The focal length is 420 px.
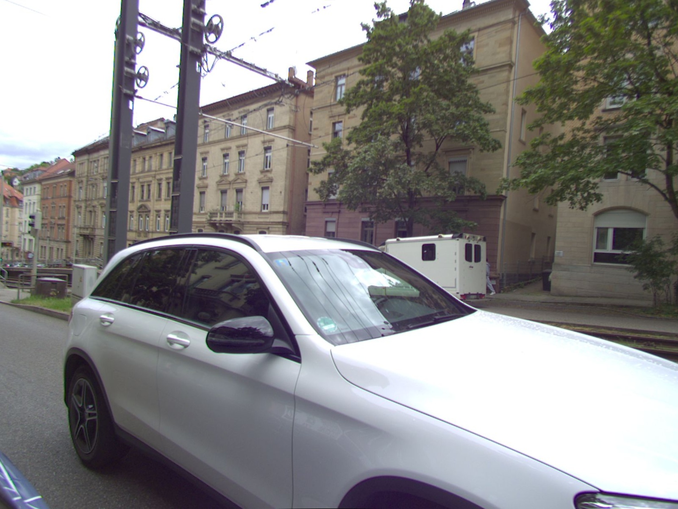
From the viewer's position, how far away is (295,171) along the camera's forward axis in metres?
34.7

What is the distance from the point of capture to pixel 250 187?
120 feet

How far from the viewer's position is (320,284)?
3.63 m

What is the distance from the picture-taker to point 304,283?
3684 millimetres

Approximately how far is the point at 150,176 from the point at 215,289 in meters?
50.4

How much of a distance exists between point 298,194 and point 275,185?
2082 mm

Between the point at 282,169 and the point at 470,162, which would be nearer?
the point at 470,162

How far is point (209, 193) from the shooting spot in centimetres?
4082

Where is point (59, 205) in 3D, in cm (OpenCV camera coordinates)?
(-4689, -798, 7009)

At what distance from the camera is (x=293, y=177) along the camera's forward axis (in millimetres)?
34413

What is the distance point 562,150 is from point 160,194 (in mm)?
42718

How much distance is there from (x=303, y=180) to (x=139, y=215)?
1011 inches

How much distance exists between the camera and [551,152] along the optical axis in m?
16.4

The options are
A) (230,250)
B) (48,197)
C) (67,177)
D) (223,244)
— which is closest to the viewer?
(230,250)

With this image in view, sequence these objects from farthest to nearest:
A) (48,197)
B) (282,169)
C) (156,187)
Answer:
(48,197)
(156,187)
(282,169)

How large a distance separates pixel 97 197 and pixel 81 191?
767 cm

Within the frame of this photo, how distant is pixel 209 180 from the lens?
40879 millimetres

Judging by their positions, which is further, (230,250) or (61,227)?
(61,227)

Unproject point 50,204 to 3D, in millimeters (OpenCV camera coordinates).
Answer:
(-50614, -8577, 73400)

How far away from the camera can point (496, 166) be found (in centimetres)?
2284

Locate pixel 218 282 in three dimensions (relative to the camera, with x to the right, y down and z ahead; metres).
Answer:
(-1.11, 0.25, 3.88)

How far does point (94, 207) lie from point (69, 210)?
10.7m
